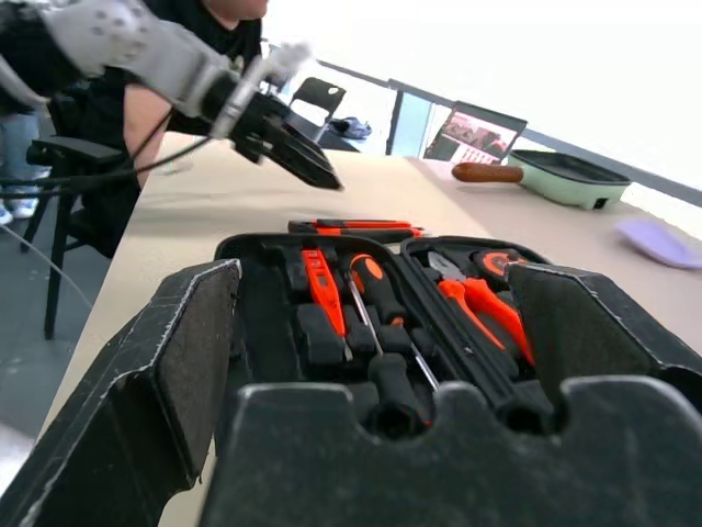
Operator: Which is closer to where the photo was taken from, pixel x=360, y=314 or pixel x=431, y=468?
Robot: Pixel x=431, y=468
Operator: Which one is less deep in the scene, pixel x=154, y=194 or pixel x=597, y=373?
Robot: Pixel x=597, y=373
Operator: How far away from the viewer does pixel x=327, y=167 sit?
Robot: 0.411 m
